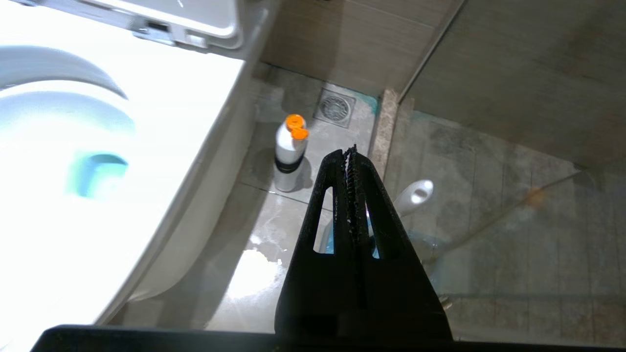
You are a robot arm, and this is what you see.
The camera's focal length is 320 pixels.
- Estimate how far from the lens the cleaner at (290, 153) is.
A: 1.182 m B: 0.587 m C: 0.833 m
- B: 0.587 m
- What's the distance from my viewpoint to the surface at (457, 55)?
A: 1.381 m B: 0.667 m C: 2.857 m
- B: 0.667 m
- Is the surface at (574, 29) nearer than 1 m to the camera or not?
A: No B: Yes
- B: Yes
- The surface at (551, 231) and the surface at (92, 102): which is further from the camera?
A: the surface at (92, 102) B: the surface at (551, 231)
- B: the surface at (551, 231)
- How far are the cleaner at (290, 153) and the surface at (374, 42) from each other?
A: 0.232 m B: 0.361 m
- B: 0.361 m
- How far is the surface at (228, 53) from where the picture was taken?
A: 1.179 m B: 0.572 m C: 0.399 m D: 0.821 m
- C: 0.399 m
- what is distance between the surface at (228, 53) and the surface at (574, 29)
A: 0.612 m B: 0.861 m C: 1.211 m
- A: 0.612 m
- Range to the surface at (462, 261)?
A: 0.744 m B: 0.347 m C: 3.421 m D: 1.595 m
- A: 0.744 m
